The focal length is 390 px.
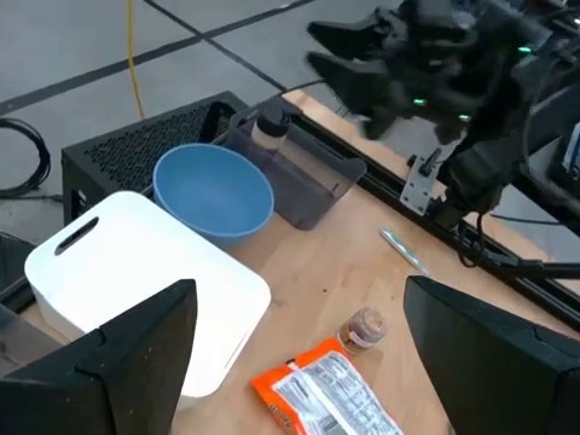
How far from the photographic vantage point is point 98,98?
73.33 inches

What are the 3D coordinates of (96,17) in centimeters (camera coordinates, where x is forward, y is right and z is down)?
(230.8, -118.7, -122.5)

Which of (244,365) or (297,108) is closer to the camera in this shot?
(244,365)

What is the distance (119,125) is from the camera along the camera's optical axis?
70.80 inches

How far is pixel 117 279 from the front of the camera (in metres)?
0.34

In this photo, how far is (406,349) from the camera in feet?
1.71

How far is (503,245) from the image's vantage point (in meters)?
0.75

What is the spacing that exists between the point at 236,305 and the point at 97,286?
0.414ft

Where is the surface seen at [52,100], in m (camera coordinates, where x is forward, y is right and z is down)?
(1.719, -1.093, -0.537)

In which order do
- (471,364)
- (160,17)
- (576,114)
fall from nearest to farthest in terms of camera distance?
(471,364) < (576,114) < (160,17)

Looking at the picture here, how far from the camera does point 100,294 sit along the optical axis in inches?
13.07

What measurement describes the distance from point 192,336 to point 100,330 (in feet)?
0.10

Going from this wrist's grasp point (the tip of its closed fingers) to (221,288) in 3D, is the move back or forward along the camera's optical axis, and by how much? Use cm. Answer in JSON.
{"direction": "forward", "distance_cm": 26.4}

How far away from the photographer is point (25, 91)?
66.52 inches

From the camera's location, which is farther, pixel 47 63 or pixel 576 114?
pixel 47 63

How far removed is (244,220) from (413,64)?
0.860 ft

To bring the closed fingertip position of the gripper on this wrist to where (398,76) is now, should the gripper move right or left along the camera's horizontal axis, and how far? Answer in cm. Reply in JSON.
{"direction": "right", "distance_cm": 10.8}

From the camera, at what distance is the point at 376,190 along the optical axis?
2.352 feet

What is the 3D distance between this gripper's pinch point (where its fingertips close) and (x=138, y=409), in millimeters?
53

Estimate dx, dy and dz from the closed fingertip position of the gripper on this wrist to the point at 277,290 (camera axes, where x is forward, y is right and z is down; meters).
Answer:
(0.388, -0.019, 0.073)

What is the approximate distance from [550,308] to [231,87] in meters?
2.12

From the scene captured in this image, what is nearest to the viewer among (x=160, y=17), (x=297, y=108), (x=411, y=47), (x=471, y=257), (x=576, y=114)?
(x=411, y=47)

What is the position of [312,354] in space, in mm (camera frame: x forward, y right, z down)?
(443, 25, 155)

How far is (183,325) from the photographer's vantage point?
0.298 ft

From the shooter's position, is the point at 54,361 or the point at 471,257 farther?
the point at 471,257

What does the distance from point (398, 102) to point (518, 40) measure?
0.14 metres

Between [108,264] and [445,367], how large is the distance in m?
0.33
